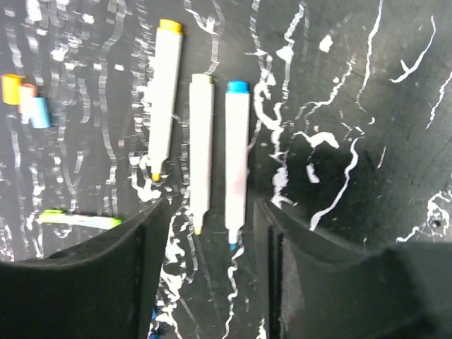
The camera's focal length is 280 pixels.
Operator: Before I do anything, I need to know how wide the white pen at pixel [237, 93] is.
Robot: Around 1.3 centimetres across.
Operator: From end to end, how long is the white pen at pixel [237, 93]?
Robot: I make the white pen at pixel [237, 93] about 10.6 centimetres.
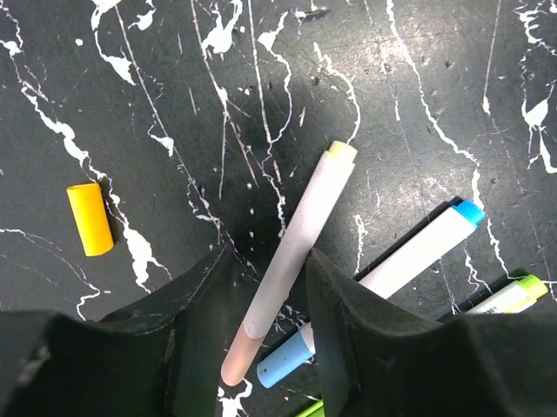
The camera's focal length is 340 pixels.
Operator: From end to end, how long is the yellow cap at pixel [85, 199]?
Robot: I make the yellow cap at pixel [85, 199] about 3.1 centimetres.
